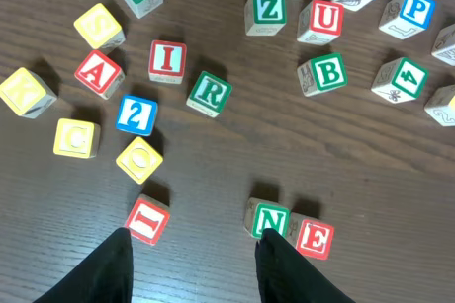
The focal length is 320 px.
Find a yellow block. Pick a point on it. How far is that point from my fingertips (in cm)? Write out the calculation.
Where the fingertips would meet: pixel (189, 247), depth: about 9.5 cm
Yellow block: pixel (140, 159), depth: about 27.0 cm
Forward = object depth - fingertip depth = 27.0 - 9.5 = 17.5 cm
Right of the fingertips: about -4.2 cm
Down from the fingertips: about -1.2 cm
Straight-line distance = sqrt(forward^2 + right^2 + down^2) = sqrt(17.5^2 + (-4.2)^2 + (-1.2)^2) = 18.0 cm
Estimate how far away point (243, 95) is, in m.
0.310
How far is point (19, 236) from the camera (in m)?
0.287
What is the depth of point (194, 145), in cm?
30.4
